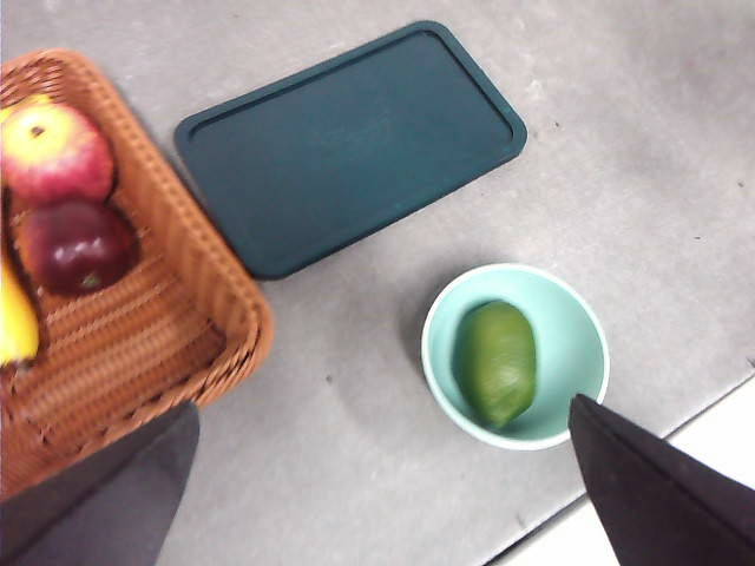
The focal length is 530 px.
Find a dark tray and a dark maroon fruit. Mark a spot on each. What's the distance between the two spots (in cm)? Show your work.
Dark tray: at (354, 140), depth ~ 44.8 cm
Dark maroon fruit: at (78, 245), depth ~ 33.6 cm
Offset in the image plane ~ 19.1 cm
Depth offset = 44.8 - 33.6 = 11.2 cm
Total distance = sqrt(offset in the image plane**2 + depth offset**2) = sqrt(19.1**2 + 11.2**2) = 22.1 cm
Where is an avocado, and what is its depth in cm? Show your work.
Pixel: (497, 360)
Edge pixels: (494, 301), (498, 428)
Size in the image = sqrt((498 - 494)**2 + (428 - 301)**2) = 127 px
Real size ~ 8.4 cm
Depth = focal length * real size / size in the image = 530 * 8.4 / 127 = 35.1 cm
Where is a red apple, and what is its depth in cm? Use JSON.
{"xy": [53, 150], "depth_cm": 34.7}
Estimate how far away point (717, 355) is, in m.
0.40
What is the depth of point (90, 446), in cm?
30.6
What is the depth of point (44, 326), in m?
0.37
